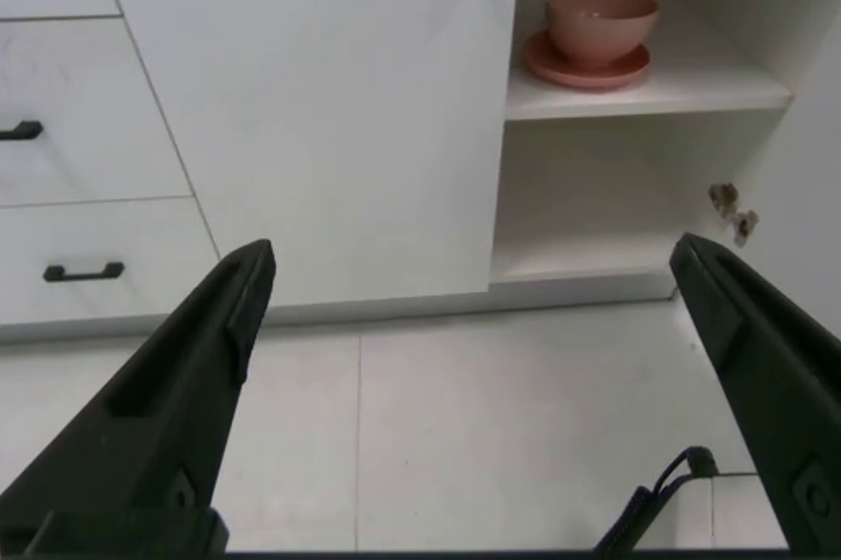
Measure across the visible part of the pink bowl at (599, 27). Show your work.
Actual size ≈ 13.0 cm
Edges: (549, 27), (654, 27)
Size in the image = 654 - 549 = 105 px
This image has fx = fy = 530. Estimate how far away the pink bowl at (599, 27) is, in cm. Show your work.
Distance from the camera = focal length * actual size / size in the image = 530 * 13.0 / 105 = 65.6 cm
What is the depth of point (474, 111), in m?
0.628
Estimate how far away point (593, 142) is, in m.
1.043
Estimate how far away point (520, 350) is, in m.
0.879
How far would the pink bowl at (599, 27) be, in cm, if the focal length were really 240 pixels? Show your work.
Distance from the camera = focal length * actual size / size in the image = 240 * 13.0 / 105 = 29.7 cm
